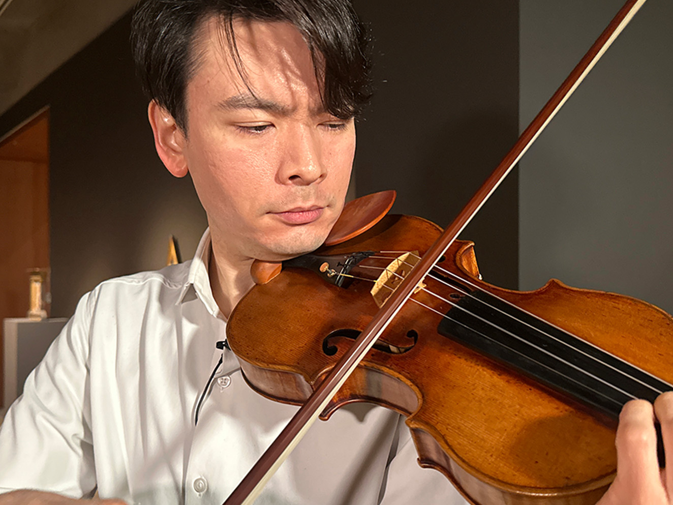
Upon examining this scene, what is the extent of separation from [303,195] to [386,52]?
0.96 m

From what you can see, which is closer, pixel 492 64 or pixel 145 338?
pixel 145 338

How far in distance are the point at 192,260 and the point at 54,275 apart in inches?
166

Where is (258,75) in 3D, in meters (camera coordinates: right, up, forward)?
(-0.10, 0.24, 0.79)

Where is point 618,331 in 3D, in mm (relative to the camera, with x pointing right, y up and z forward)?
(280, -78, 579)

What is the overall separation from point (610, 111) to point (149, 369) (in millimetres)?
1064

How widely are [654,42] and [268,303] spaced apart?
1041mm

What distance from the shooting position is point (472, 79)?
1348 millimetres

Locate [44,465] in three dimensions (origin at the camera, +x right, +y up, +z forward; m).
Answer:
(-0.47, -0.34, 0.93)

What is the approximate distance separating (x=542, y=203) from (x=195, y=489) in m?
0.86

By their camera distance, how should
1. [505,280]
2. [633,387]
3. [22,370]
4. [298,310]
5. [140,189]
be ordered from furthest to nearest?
[22,370], [140,189], [505,280], [298,310], [633,387]

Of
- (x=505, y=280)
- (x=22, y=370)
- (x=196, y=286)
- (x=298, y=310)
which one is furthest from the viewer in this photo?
(x=22, y=370)

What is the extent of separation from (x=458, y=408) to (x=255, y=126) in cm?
46

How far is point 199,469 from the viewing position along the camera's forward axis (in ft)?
2.85

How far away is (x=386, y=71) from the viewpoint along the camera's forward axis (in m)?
1.62

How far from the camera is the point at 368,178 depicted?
5.54ft

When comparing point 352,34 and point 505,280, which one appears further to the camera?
point 505,280

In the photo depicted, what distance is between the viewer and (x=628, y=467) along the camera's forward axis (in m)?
0.41

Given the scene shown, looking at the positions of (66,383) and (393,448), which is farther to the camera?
(66,383)

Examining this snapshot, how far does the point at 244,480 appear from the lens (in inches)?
19.6

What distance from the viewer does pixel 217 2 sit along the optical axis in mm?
837

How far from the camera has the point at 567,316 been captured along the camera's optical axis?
0.62 meters

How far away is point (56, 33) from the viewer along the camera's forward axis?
4768mm
